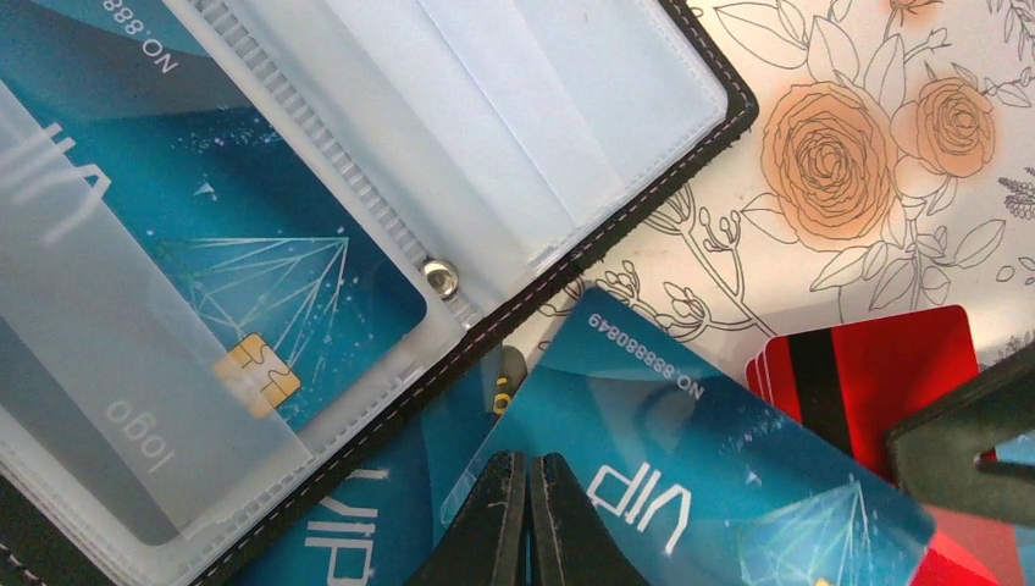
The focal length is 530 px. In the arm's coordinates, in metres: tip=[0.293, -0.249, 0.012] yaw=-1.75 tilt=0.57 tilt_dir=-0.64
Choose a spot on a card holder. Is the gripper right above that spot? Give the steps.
Card holder: at (549, 122)
Spot straight below the gripper: (529, 482)
Error right in the picture ≈ 0.004 m
Error up in the picture ≈ 0.064 m
Picture right, in the arm's axes = (cos(yaw), sin(yaw)) = (cos(-1.75), sin(-1.75)) = (-0.178, -0.984)
Picture up, in the arm's axes = (-sin(yaw), cos(yaw)) = (0.984, -0.178)
Move = error right · picture right + error up · picture up = 0.004 · (-0.178, -0.984) + 0.064 · (0.984, -0.178) = (0.062, -0.015) m
New position = tip + move = (0.293, -0.249) + (0.062, -0.015) = (0.355, -0.264) m
Distance to move = √(0.062² + (-0.015)²) = 0.064 m
Lined up (within 0.02 m)? 0.064 ≥ 0.02, so no
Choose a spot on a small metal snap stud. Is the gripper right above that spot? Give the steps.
Small metal snap stud: at (441, 276)
Spot straight below the gripper: (529, 482)
Error right in the picture ≈ -0.016 m
Error up in the picture ≈ 0.037 m
Picture right, in the arm's axes = (cos(yaw), sin(yaw)) = (cos(-1.75), sin(-1.75)) = (-0.178, -0.984)
Picture up, in the arm's axes = (-sin(yaw), cos(yaw)) = (0.984, -0.178)
Move = error right · picture right + error up · picture up = -0.016 · (-0.178, -0.984) + 0.037 · (0.984, -0.178) = (0.039, 0.009) m
New position = tip + move = (0.293, -0.249) + (0.039, 0.009) = (0.332, -0.240) m
Distance to move = √(0.039² + 0.009²) = 0.040 m
Lined up (within 0.02 m)? 0.040 ≥ 0.02, so no
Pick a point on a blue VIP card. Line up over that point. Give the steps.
Blue VIP card: at (697, 477)
Spot straight below the gripper: (529, 482)
Error right in the picture ≈ 0.033 m
Error up in the picture ≈ -0.002 m
Picture right, in the arm's axes = (cos(yaw), sin(yaw)) = (cos(-1.75), sin(-1.75)) = (-0.178, -0.984)
Picture up, in the arm's axes = (-sin(yaw), cos(yaw)) = (0.984, -0.178)
Move = error right · picture right + error up · picture up = 0.033 · (-0.178, -0.984) + (-0.002) · (0.984, -0.178) = (-0.008, -0.032) m
New position = tip + move = (0.293, -0.249) + (-0.008, -0.032) = (0.285, -0.281) m
Distance to move = √((-0.008)² + (-0.032)²) = 0.033 m
Lined up before moving (within 0.02 m)? 0.033 ≥ 0.02, so no
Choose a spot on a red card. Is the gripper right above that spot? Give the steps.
Red card: at (879, 380)
Spot straight below the gripper: (529, 482)
Error right in the picture ≈ 0.078 m
Error up in the picture ≈ 0.015 m
Picture right, in the arm's axes = (cos(yaw), sin(yaw)) = (cos(-1.75), sin(-1.75)) = (-0.178, -0.984)
Picture up, in the arm's axes = (-sin(yaw), cos(yaw)) = (0.984, -0.178)
Move = error right · picture right + error up · picture up = 0.078 · (-0.178, -0.984) + 0.015 · (0.984, -0.178) = (0.001, -0.079) m
New position = tip + move = (0.293, -0.249) + (0.001, -0.079) = (0.294, -0.328) m
Distance to move = √(0.001² + (-0.079)²) = 0.079 m
Lined up (within 0.02 m)? 0.079 ≥ 0.02, so no
